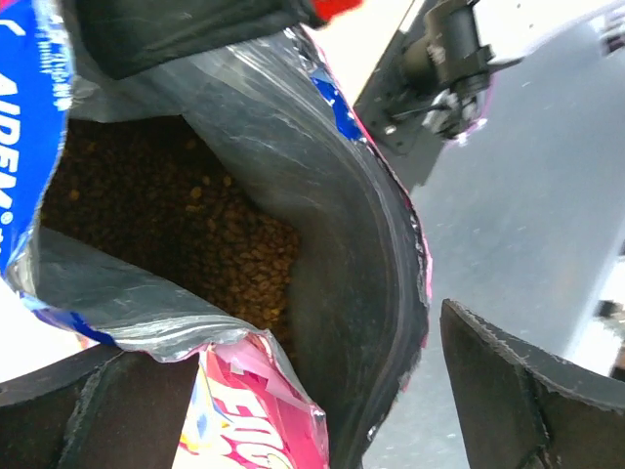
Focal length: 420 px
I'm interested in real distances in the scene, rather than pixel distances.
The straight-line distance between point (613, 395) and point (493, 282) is 20.7 in.
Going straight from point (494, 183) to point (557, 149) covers 5.1 in.
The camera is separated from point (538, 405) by 2.9 in.
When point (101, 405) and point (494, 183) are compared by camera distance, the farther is point (494, 183).
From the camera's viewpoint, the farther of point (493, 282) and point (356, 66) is point (493, 282).
